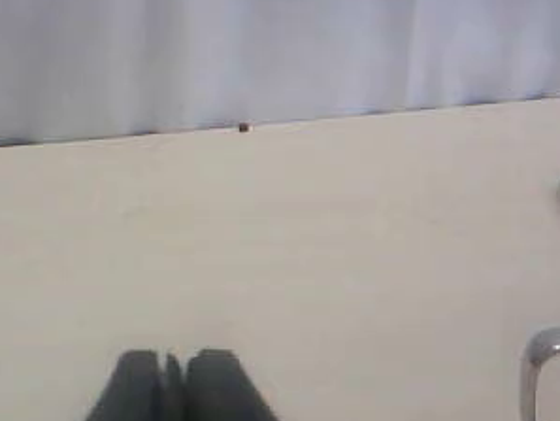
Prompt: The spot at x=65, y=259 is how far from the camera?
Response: 0.527m

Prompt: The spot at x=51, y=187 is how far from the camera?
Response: 0.606m

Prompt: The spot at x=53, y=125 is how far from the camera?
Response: 0.658m

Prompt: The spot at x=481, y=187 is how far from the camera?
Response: 0.598m

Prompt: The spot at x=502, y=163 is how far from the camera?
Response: 0.626m

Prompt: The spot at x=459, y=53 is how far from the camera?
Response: 0.687m

